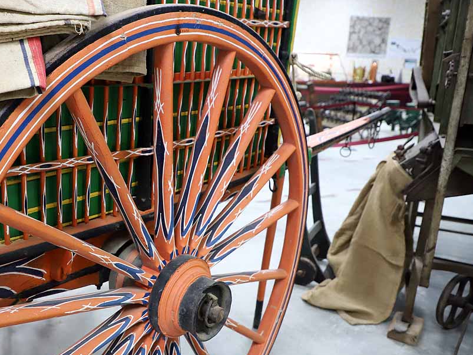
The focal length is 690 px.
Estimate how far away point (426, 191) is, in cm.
261.1
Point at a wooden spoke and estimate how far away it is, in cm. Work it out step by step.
Location: (164, 150)
Edges: (164, 46), (164, 256)
Size in the image = 256 − 46 = 210 px
Real size ≈ 50.6 cm
Depth = focal length × real size / size in the image = 690 × 50.6 / 210 = 166.3 cm
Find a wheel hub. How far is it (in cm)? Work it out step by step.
Location: (188, 300)
Edges: (164, 266), (215, 335)
Size in the image = √((215 − 164)² + (335 − 266)²) = 86 px
Real size ≈ 20.9 cm
Depth = focal length × real size / size in the image = 690 × 20.9 / 86 = 167.7 cm
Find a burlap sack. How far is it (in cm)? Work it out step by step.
Location: (367, 251)
Edges: (348, 322), (394, 161)
Size in the image = √((394 − 348)² + (322 − 161)²) = 167 px
Real size ≈ 68.4 cm
Depth = focal length × real size / size in the image = 690 × 68.4 / 167 = 282.6 cm
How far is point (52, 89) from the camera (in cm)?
138.5
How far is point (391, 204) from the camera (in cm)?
275.5
